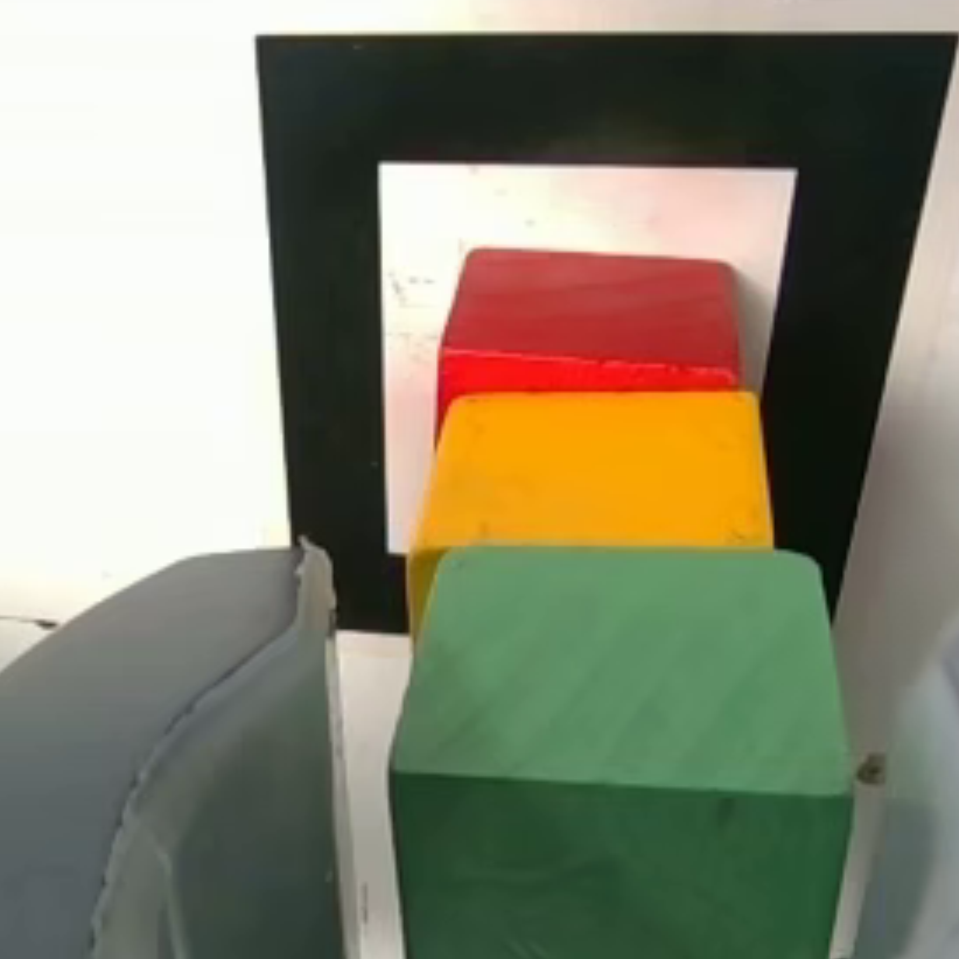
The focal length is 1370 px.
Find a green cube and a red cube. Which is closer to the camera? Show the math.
Green cube: pixel (680, 911), depth ≈ 11.4 cm
Red cube: pixel (540, 320), depth ≈ 19.0 cm
Depths: 11.4 < 19.0
Closer to the camera: green cube
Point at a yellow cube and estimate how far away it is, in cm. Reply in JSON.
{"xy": [530, 467], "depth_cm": 16.5}
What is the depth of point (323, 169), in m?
0.210
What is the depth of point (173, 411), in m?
0.242
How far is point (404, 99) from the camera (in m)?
0.201
